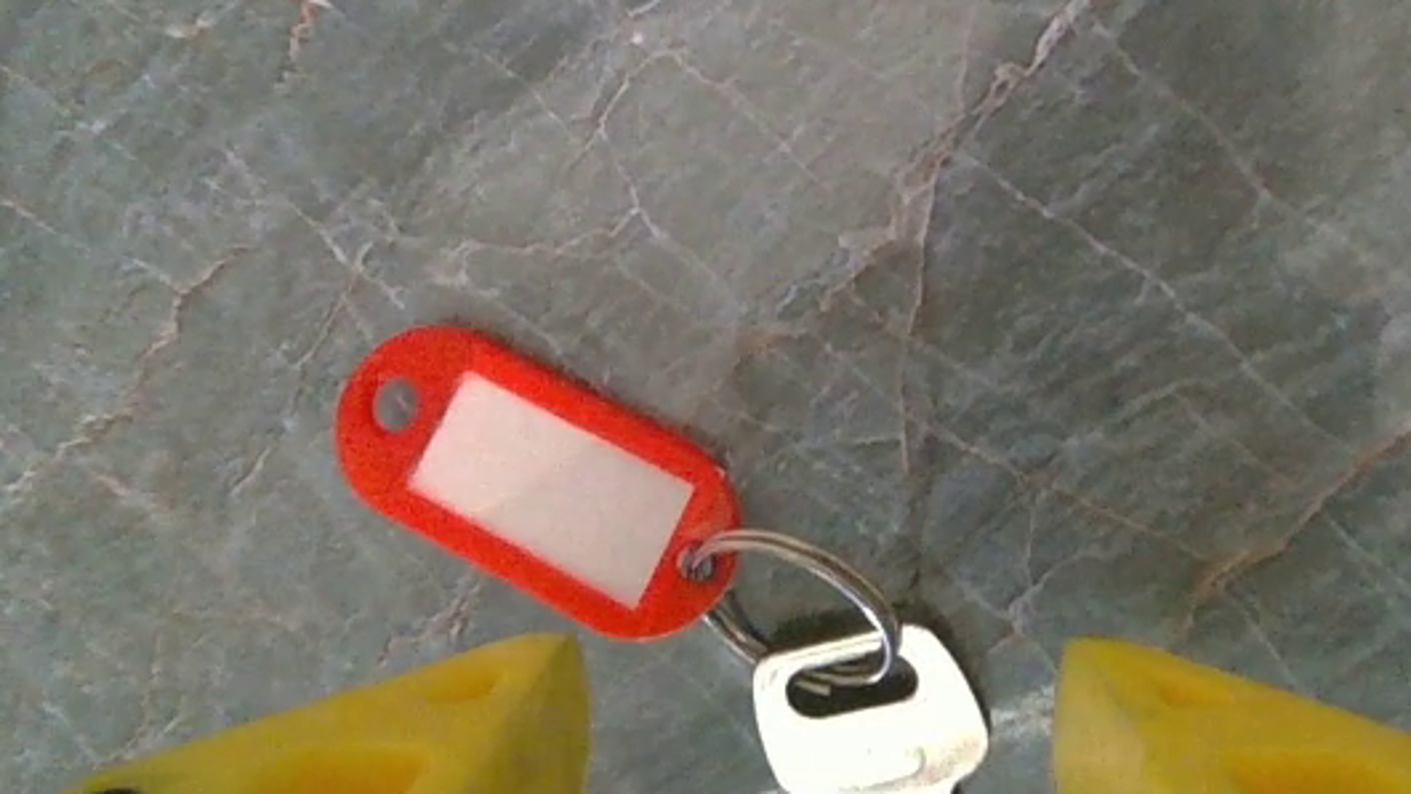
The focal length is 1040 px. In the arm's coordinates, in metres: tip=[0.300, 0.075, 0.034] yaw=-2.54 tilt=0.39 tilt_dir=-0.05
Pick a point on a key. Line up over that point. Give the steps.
Key: pixel (869, 731)
Going straight down, the gripper lands at: (878, 587)
Offset right in the image ≈ 0.000 m
Offset up in the image ≈ -0.016 m
Image right, in the arm's axes = (cos(yaw), sin(yaw)) = (cos(-2.54), sin(-2.54)) = (-0.824, -0.566)
Image up, in the arm's axes = (-sin(yaw), cos(yaw)) = (0.566, -0.824)
Move = offset right × image right + offset up × image up = 0.000 × (-0.824, -0.566) + (-0.016) × (0.566, -0.824) = (-0.009, 0.013) m
New position = tip + move = (0.300, 0.075) + (-0.009, 0.013) = (0.291, 0.088) m
Length of the move = √((-0.009)² + 0.013²) = 0.016 m
Lined up already (within 0.02 m)? 0.016 < 0.02, so yes
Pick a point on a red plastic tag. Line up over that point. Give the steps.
Red plastic tag: pixel (531, 486)
Going straight down, the gripper lands at: (878, 587)
Offset right in the image ≈ -0.038 m
Offset up in the image ≈ 0.009 m
Image right, in the arm's axes = (cos(yaw), sin(yaw)) = (cos(-2.54), sin(-2.54)) = (-0.824, -0.566)
Image up, in the arm's axes = (-sin(yaw), cos(yaw)) = (0.566, -0.824)
Move = offset right × image right + offset up × image up = -0.038 × (-0.824, -0.566) + 0.009 × (0.566, -0.824) = (0.036, 0.014) m
New position = tip + move = (0.300, 0.075) + (0.036, 0.014) = (0.336, 0.089) m
Length of the move = √(0.036² + 0.014²) = 0.039 m
Lined up already (within 0.02 m)? 0.039 ≥ 0.02, so no
